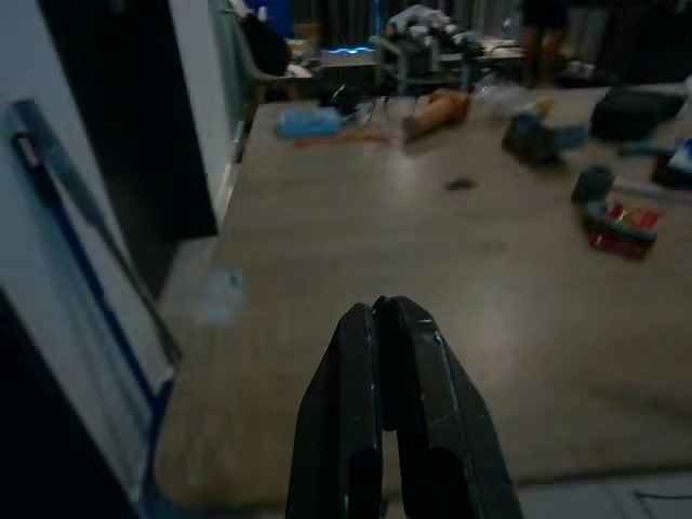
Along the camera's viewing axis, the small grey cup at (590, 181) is 39.7 centimetres out.
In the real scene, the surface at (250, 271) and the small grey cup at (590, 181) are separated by 31.4 centimetres, point to point.
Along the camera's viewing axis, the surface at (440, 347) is 8.1 centimetres out.
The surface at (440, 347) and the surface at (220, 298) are 25.0 centimetres apart.
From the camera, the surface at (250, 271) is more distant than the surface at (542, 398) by 10.1 centimetres.
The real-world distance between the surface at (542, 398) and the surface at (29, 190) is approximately 67.4 centimetres.
